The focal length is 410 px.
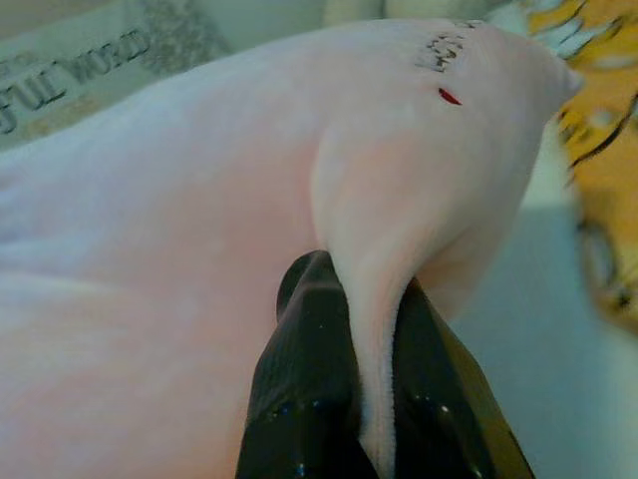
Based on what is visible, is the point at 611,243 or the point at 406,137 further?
the point at 611,243

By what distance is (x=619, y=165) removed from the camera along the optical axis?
1.103ft

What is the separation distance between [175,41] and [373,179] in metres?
1.213

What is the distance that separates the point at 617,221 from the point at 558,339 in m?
0.109

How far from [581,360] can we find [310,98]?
0.729ft

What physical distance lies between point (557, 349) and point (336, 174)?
21.8 centimetres

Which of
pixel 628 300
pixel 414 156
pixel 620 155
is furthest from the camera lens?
pixel 620 155

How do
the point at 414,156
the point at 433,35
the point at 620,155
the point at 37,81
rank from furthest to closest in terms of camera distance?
the point at 37,81, the point at 620,155, the point at 433,35, the point at 414,156

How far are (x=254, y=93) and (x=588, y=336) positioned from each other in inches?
9.45

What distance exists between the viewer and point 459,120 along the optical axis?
0.111 meters

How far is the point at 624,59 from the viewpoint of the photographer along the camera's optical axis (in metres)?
0.485

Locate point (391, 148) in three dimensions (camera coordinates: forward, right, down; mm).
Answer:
(97, 18, -21)

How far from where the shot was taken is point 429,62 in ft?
0.461

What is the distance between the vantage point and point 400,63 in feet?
0.468

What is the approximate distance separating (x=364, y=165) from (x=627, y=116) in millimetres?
419

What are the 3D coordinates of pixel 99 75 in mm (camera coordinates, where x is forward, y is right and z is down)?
(912, -496, -367)

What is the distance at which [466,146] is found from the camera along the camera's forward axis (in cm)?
10.3

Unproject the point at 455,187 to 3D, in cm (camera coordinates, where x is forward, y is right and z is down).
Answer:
(8.9, 3.0, -1.1)

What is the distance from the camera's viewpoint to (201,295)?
111mm

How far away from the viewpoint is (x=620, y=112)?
0.396m

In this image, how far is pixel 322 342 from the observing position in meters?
0.060

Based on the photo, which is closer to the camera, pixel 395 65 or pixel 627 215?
pixel 395 65

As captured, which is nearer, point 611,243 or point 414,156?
point 414,156
